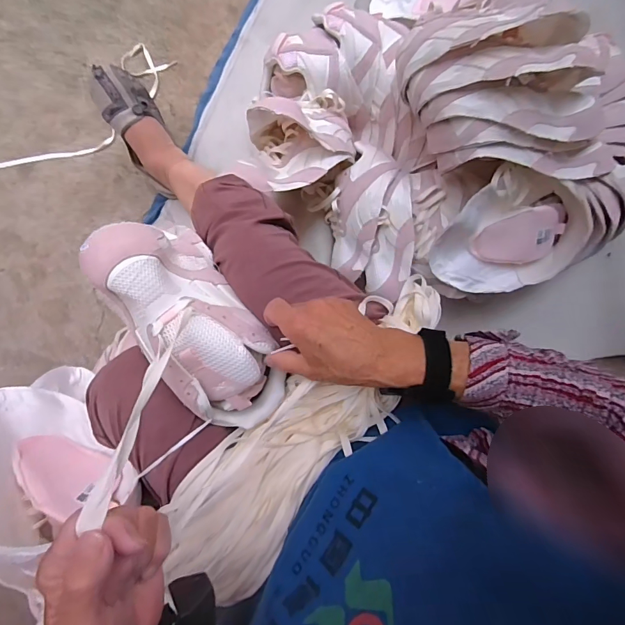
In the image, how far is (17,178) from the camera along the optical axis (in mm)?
779

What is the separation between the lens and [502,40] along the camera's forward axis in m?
0.477

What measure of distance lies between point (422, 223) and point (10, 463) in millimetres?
625

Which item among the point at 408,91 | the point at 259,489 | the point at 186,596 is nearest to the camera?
the point at 186,596

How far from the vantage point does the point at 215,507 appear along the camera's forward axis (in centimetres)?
40.5

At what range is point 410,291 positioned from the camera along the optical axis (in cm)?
41.5

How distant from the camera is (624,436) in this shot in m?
0.273

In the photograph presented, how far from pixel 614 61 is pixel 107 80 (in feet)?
2.570

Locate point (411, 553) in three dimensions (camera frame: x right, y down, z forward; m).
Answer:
(0.073, 0.179, 0.290)

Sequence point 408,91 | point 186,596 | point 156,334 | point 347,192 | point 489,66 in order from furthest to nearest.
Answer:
point 347,192 > point 408,91 > point 489,66 > point 156,334 > point 186,596

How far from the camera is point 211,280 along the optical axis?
415mm

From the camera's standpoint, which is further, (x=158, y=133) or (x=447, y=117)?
(x=158, y=133)

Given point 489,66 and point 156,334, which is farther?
point 489,66

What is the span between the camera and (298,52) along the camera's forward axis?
1.891ft

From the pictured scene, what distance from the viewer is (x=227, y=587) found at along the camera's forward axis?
1.330 ft

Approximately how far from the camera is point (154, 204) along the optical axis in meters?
0.762

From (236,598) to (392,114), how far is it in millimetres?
711

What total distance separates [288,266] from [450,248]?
0.304 m

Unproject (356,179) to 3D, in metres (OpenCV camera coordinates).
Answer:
(0.071, -0.212, 0.623)

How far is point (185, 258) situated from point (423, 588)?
14.06 inches

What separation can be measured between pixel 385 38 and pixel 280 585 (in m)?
0.737

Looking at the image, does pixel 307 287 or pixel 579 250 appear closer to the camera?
pixel 307 287

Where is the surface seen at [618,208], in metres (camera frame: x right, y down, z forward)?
(0.444, -0.151, 0.566)
